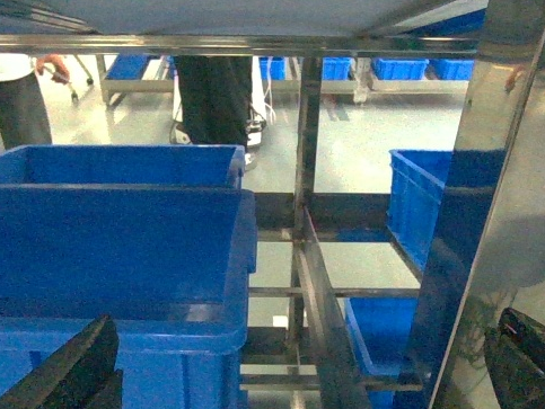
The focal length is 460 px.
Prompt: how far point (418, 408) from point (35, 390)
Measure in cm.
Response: 21.1 cm

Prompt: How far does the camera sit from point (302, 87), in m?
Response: 0.861 m

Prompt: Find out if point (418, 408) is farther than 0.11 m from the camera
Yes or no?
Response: yes

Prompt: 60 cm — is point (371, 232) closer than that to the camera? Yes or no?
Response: no

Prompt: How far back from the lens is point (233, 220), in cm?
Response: 58.3 cm

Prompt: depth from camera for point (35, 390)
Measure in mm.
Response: 72 mm

